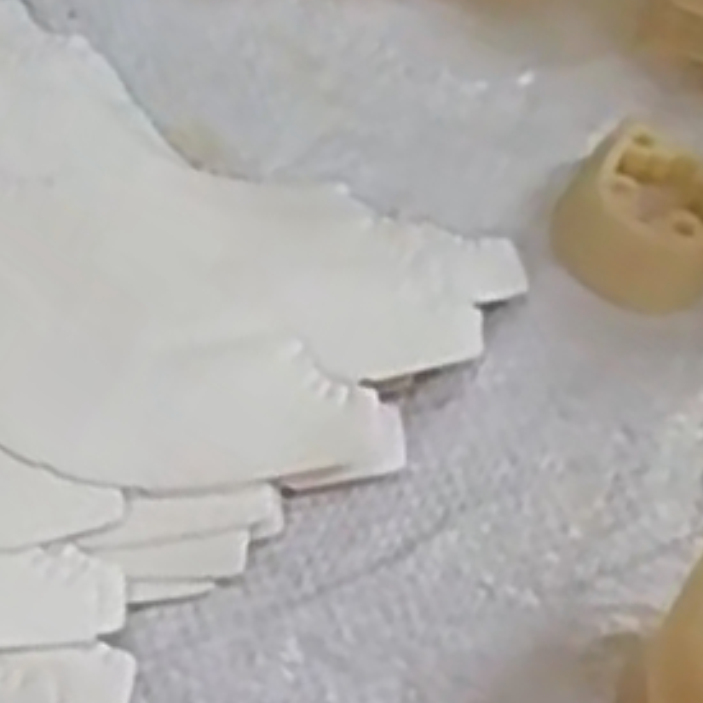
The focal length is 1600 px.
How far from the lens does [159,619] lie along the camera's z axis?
1.038ft

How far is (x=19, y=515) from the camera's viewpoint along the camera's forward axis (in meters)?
0.312

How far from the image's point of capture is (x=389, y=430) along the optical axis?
332 mm

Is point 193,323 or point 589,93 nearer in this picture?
point 193,323

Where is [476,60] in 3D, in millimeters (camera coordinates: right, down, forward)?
(30, -70, 392)

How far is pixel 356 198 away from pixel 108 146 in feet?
0.190

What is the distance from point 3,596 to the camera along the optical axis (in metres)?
0.304

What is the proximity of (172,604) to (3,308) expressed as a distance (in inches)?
2.85

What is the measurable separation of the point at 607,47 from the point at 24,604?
198mm

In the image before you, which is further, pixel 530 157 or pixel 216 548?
pixel 530 157

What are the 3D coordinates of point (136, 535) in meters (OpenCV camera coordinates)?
(-0.043, 0.037, 0.317)

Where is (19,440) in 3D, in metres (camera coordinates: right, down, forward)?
(-0.067, 0.018, 0.318)

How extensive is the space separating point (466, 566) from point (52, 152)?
13.1 centimetres

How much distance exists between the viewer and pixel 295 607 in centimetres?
32.1

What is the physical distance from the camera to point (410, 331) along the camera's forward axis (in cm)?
33.9

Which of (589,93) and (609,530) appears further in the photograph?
(589,93)

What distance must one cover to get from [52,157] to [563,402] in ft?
0.412

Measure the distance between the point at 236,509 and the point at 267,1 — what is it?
0.139 meters

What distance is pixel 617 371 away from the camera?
354mm

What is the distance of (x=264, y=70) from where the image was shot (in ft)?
1.265

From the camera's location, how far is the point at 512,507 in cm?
33.4
